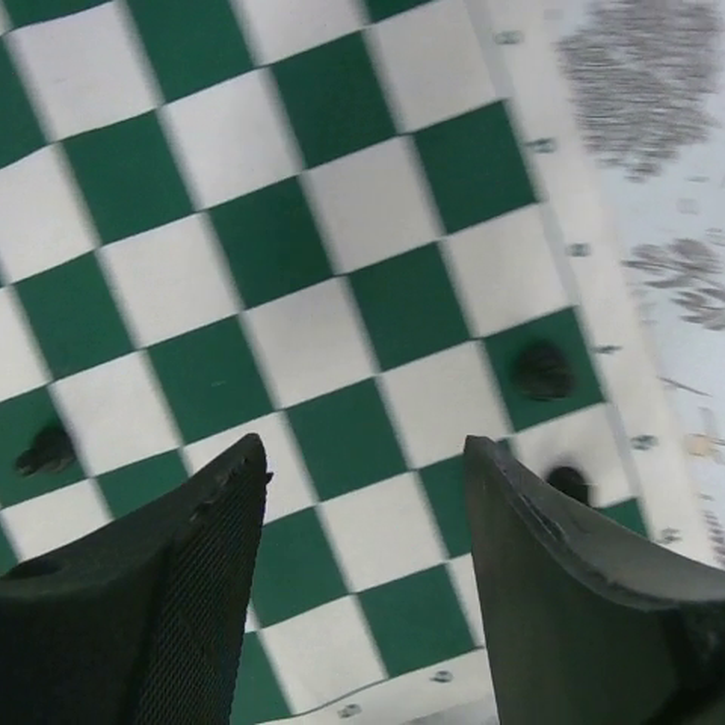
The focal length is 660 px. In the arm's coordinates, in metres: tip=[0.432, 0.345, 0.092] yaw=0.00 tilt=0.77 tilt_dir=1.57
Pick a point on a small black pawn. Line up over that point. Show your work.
Small black pawn: pixel (49, 456)
Where the gripper would land: (367, 397)
Gap right in the picture ~ -0.110 m
Gap up in the picture ~ -0.019 m
Picture right, in the arm's axes = (cos(yaw), sin(yaw)) = (cos(0.00), sin(0.00)) = (1.000, 0.000)
Picture up, in the arm's axes = (-sin(yaw), cos(yaw)) = (0.000, 1.000)
Move = gap right * picture right + gap up * picture up = -0.110 * (1.000, 0.000) + (-0.019) * (0.000, 1.000) = (-0.110, -0.019) m
Target = tip + move = (0.432, 0.345) + (-0.110, -0.019) = (0.322, 0.326) m
Distance to move = sqrt((-0.110)**2 + (-0.019)**2) = 0.112 m
Lined up before the move (within 0.02 m)? 0.112 >= 0.02, so no
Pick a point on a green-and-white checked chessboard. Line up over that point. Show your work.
Green-and-white checked chessboard: pixel (177, 210)
Where the gripper would land: (367, 397)
Gap right in the picture ~ -0.064 m
Gap up in the picture ~ 0.066 m
Picture right, in the arm's axes = (cos(yaw), sin(yaw)) = (cos(0.00), sin(0.00)) = (1.000, 0.000)
Picture up, in the arm's axes = (-sin(yaw), cos(yaw)) = (0.000, 1.000)
Move = gap right * picture right + gap up * picture up = -0.064 * (1.000, 0.000) + 0.066 * (0.000, 1.000) = (-0.064, 0.066) m
Target = tip + move = (0.432, 0.345) + (-0.064, 0.066) = (0.368, 0.411) m
Distance to move = sqrt((-0.064)**2 + 0.066**2) = 0.092 m
Lined up before the move (within 0.02 m)? 0.092 >= 0.02, so no
